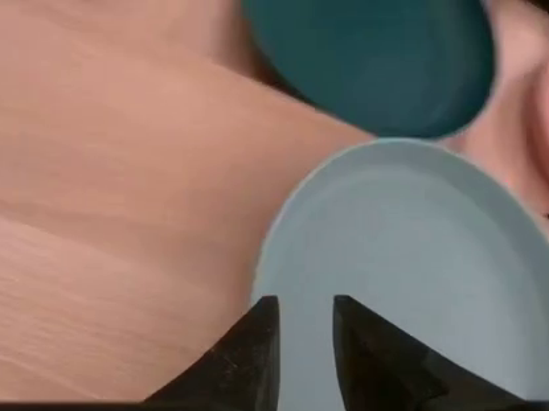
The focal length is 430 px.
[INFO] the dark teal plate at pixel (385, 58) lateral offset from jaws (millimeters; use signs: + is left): -73
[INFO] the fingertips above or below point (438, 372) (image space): above
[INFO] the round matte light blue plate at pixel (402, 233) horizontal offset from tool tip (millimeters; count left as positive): -56
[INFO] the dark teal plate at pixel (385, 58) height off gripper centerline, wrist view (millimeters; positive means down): -68
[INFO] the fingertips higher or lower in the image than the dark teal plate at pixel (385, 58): lower
